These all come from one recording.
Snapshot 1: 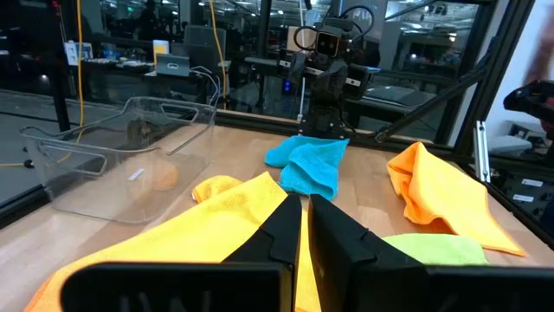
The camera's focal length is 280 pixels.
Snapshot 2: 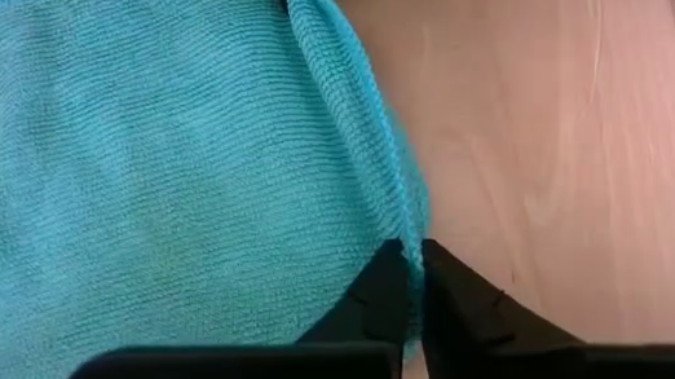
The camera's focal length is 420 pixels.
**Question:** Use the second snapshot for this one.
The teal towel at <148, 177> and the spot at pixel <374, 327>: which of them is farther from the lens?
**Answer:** teal towel at <148, 177>

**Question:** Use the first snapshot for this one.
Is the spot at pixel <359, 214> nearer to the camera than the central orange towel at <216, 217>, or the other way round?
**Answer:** central orange towel at <216, 217>

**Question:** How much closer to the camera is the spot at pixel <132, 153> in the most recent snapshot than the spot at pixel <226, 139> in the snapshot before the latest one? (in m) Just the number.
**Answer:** 0.55

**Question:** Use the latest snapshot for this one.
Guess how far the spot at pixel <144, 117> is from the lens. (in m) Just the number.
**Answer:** 0.13

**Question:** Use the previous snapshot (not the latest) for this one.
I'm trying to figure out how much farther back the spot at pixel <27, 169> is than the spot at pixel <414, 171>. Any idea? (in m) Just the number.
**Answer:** 1.54

